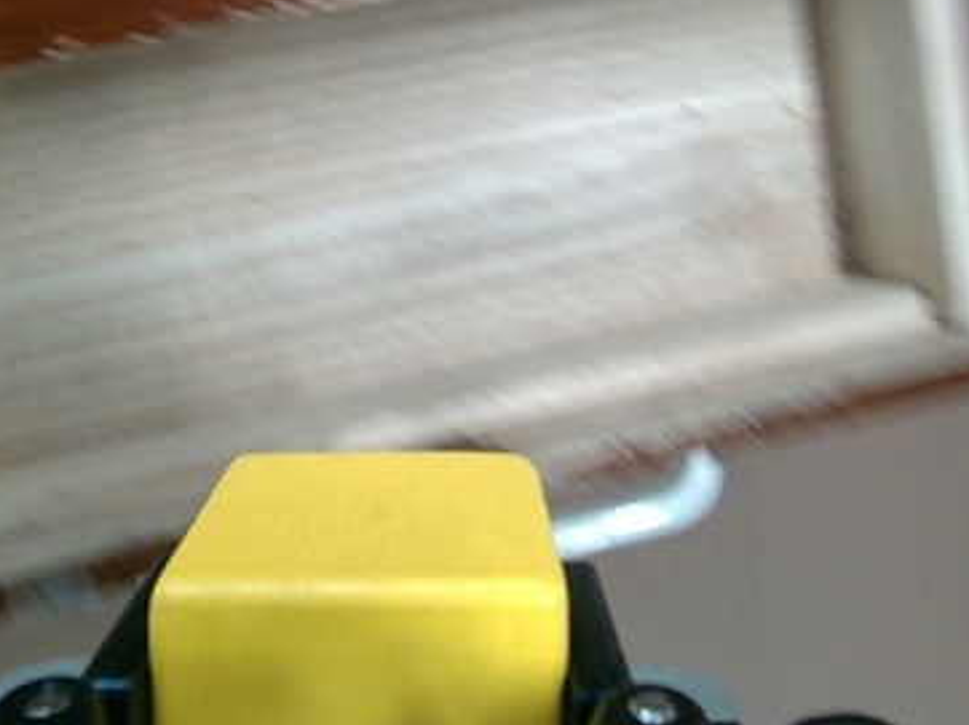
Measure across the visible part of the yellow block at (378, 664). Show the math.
Real span ≈ 5.0 cm
Edge pixels: (153, 664), (566, 664)
Apparent span = 566 - 153 = 413 px
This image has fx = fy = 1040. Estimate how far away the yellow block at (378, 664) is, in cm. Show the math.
Distance = focal length × real span / apparent span = 1040 × 5.0 / 413 = 12.6 cm
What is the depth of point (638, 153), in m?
0.326
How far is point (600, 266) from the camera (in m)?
0.327
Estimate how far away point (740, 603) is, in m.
0.460
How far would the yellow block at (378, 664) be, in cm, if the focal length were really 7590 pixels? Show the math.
Distance = focal length × real span / apparent span = 7590 × 5.0 / 413 = 91.9 cm
